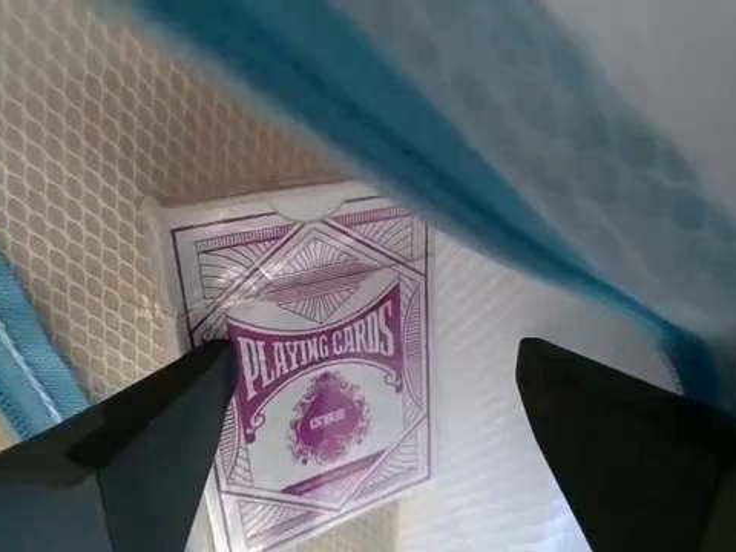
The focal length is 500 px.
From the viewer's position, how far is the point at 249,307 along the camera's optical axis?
10.4 centimetres

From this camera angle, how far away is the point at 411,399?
0.14 m

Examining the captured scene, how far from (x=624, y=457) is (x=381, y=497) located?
81mm

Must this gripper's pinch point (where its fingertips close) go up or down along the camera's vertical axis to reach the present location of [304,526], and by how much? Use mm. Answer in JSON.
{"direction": "down", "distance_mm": 47}

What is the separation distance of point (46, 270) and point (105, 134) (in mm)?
27

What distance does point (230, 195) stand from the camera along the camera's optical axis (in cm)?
9.7

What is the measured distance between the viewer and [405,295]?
0.12m

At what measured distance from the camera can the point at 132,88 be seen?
3.31 inches

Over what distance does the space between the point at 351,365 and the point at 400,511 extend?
0.180 feet

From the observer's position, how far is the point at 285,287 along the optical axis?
0.11 metres

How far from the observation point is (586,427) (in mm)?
85

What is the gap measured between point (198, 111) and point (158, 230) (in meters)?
0.02

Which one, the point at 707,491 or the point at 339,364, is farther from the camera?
the point at 339,364

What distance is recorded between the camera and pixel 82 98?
0.264ft

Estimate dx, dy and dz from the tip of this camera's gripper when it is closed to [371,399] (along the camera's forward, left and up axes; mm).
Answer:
(18, 1, -13)

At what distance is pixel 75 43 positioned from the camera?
78mm

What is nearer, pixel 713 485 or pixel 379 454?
pixel 713 485

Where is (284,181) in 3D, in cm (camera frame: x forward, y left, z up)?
(10.2, 1.8, 2.0)

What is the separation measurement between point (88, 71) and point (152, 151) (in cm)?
1.6

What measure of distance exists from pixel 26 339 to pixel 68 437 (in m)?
0.04

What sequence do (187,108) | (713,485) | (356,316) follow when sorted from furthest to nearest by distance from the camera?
(356,316) → (187,108) → (713,485)

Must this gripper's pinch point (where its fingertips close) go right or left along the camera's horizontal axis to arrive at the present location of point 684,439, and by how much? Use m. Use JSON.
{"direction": "right", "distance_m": 0.039}

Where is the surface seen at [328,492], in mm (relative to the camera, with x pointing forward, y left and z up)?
(129, 10, -57)

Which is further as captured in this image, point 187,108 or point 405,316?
point 405,316

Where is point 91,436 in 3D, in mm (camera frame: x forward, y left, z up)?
(61, 35, -21)

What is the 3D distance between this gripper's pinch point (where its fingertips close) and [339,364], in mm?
14

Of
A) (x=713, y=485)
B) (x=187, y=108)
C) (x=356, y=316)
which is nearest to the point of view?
(x=713, y=485)
